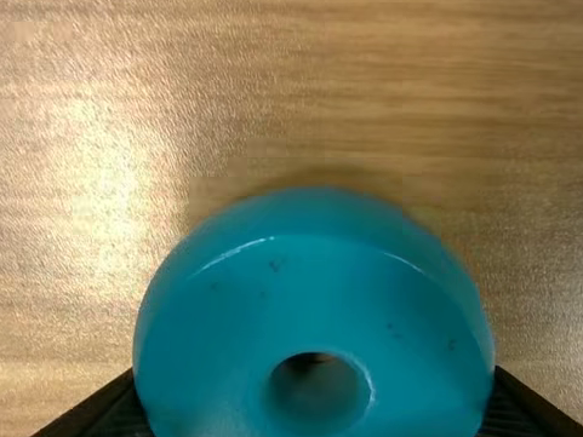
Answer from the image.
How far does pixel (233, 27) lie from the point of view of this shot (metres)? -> about 0.076 metres
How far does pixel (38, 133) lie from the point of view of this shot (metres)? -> about 0.084 metres
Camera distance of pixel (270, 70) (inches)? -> about 3.1 inches
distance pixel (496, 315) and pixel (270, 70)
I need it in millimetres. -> about 65 millimetres
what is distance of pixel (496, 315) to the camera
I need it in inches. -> about 3.7 inches
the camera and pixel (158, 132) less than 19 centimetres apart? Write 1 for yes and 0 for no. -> 1
